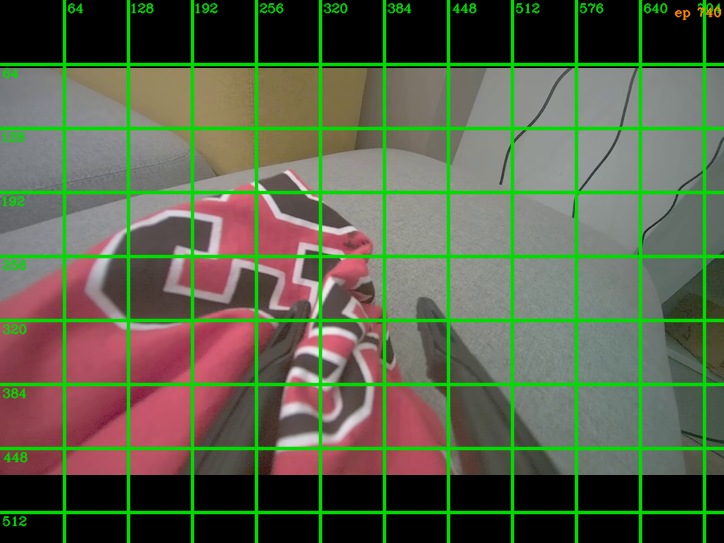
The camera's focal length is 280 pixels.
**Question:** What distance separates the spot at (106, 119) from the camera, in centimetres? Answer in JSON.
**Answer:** {"estimate_cm": 46.7}

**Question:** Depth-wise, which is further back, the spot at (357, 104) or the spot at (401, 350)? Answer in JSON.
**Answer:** {"estimate": "spot at (357, 104)"}

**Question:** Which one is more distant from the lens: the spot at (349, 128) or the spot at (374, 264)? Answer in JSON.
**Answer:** {"estimate": "spot at (349, 128)"}

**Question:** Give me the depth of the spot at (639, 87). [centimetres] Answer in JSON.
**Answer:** {"estimate_cm": 51.0}

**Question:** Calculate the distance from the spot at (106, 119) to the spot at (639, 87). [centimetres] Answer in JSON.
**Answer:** {"estimate_cm": 102.0}

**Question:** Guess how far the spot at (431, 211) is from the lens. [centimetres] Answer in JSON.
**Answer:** {"estimate_cm": 33.8}

